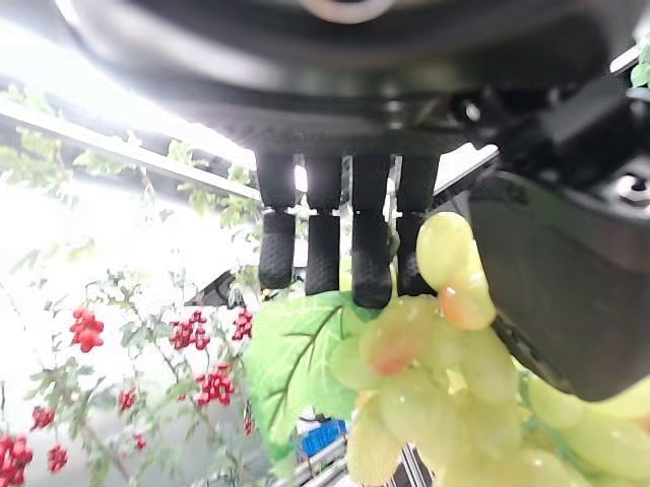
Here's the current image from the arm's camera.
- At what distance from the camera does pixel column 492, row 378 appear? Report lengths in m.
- 0.083 metres.
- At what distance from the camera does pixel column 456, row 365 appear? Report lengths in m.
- 0.088 metres.
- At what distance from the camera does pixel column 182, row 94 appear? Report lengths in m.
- 0.056 metres.
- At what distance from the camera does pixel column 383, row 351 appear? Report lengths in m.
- 0.095 metres.
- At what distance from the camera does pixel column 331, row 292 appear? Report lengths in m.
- 0.119 metres.
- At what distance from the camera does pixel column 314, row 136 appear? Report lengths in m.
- 0.068 metres.
